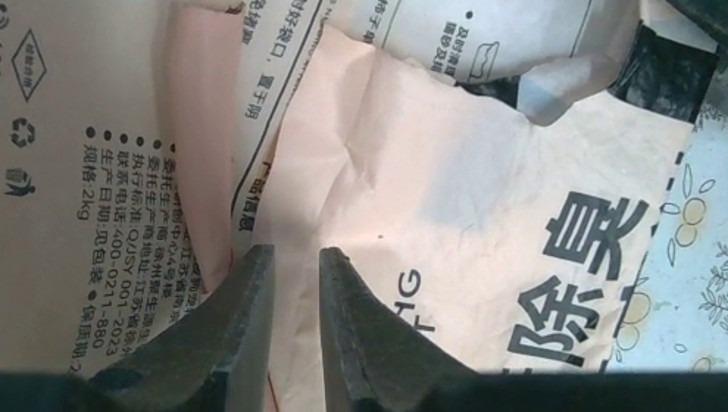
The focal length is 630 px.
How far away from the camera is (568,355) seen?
20.0 centimetres

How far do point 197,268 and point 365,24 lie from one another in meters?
0.072

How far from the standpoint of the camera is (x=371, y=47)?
153mm

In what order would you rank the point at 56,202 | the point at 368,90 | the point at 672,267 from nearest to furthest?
the point at 56,202, the point at 368,90, the point at 672,267

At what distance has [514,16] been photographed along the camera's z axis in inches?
6.65

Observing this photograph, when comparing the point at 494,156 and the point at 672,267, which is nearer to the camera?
the point at 494,156

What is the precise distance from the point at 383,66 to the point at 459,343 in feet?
0.267

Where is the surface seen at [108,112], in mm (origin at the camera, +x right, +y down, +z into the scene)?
(-56, -20, 132)

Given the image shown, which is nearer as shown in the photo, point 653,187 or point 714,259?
point 653,187

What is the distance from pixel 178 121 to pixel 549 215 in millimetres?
105

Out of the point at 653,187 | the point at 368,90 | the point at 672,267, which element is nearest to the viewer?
the point at 368,90

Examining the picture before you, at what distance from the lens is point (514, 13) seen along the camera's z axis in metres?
0.169

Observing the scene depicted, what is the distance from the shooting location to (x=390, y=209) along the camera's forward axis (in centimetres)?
16.5

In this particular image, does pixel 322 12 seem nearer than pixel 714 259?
Yes

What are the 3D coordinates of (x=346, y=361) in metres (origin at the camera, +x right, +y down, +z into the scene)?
(-0.003, 0.020, 0.083)

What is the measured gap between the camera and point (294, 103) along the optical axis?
148 millimetres

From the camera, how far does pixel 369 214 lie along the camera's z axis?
16.3 centimetres

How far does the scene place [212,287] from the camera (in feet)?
0.494

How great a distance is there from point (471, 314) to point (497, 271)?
14 mm

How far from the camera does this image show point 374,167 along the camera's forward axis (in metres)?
0.160

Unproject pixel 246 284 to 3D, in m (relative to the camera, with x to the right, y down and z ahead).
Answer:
(-0.022, 0.014, 0.114)

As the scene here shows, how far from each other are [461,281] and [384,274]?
2.3 cm

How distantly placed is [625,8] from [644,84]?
22 millimetres
